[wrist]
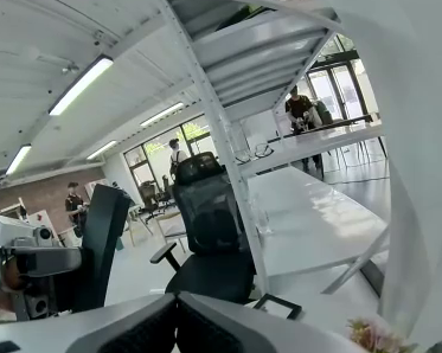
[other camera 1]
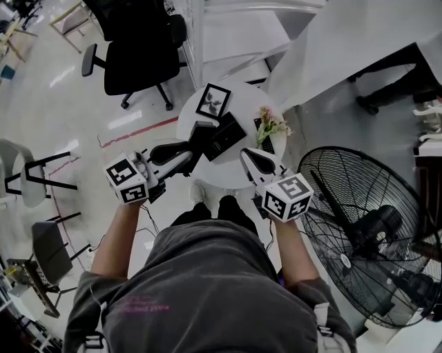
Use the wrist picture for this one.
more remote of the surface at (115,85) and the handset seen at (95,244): the surface at (115,85)
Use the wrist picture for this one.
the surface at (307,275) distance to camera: 58.6 centimetres
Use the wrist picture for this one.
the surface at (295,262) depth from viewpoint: 61.1 centimetres
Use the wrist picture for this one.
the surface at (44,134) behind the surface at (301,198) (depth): 80.6 centimetres
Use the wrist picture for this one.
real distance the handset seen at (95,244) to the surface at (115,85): 263.6 centimetres
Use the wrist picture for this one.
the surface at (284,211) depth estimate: 104.4 centimetres
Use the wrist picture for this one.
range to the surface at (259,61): 78.2 centimetres
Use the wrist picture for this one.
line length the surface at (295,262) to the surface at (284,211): 45.6 centimetres
